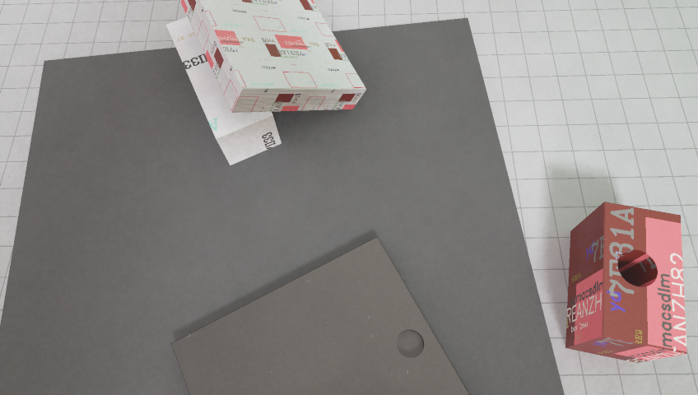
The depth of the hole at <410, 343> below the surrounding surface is 0.2 inches.
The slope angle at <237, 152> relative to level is 90 degrees.
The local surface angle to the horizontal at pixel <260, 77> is 33 degrees.
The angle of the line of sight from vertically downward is 23 degrees.
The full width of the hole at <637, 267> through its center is 0.8 inches.
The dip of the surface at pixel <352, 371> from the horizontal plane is 0 degrees.
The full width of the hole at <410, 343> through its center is 0.6 inches.
